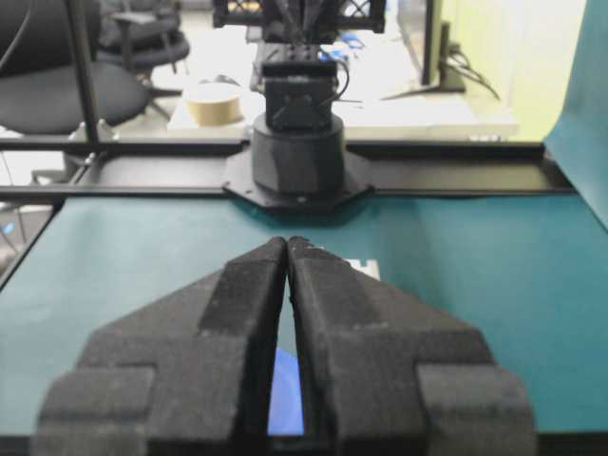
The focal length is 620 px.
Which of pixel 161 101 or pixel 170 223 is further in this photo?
pixel 161 101

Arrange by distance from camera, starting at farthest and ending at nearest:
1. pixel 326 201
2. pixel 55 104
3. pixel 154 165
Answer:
pixel 55 104
pixel 154 165
pixel 326 201

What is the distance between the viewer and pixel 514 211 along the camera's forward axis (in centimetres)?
80.1

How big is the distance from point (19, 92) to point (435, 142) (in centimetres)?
159.2

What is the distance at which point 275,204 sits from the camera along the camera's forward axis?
2.453 ft

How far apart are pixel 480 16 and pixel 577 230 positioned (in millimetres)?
1749

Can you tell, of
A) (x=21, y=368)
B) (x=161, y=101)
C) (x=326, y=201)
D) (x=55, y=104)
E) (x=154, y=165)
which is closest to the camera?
(x=21, y=368)

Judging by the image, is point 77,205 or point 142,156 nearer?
point 77,205

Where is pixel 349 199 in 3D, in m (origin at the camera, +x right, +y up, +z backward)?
(0.062, 0.047, -0.776)

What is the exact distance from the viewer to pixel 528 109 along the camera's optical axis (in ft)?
6.307

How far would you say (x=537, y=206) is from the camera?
0.813 meters

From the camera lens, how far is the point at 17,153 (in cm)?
92.1

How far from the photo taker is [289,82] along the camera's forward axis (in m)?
0.642

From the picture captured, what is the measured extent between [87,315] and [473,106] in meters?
0.920

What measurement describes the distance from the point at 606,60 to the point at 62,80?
1.882 meters

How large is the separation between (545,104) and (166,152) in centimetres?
129.5

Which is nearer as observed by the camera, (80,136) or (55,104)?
(80,136)

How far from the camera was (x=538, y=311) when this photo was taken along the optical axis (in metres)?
0.616

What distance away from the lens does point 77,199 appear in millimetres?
817

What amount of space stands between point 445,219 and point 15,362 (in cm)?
50.9

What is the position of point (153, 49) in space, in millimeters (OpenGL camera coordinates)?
(-673, 861, -2839)

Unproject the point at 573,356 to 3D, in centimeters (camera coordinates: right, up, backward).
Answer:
(24.7, -10.8, -55.8)

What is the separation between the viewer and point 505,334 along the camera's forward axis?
58.4 centimetres
